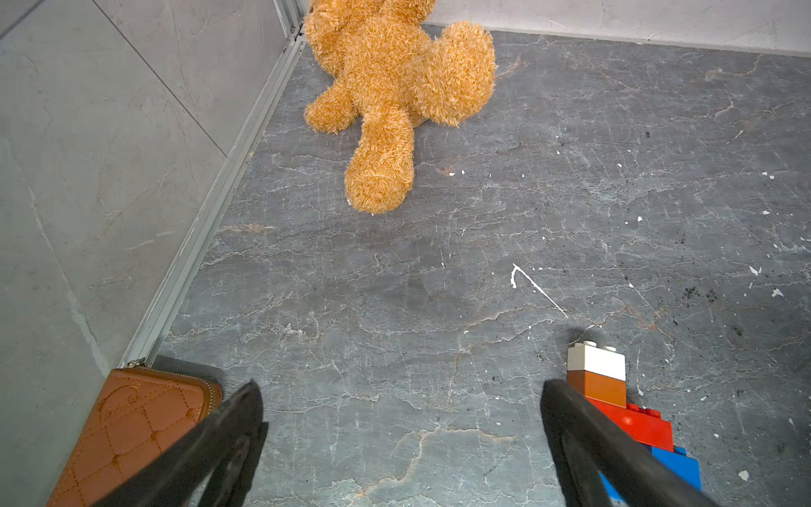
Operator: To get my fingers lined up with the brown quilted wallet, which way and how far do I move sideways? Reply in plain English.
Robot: The lateral shift required before the jaws line up with the brown quilted wallet is 0.216 m left.
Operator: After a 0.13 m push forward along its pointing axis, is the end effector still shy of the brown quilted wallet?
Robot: No
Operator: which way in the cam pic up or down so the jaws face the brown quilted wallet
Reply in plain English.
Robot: In the wrist camera image, pointing straight at the brown quilted wallet requires the gripper to move down.
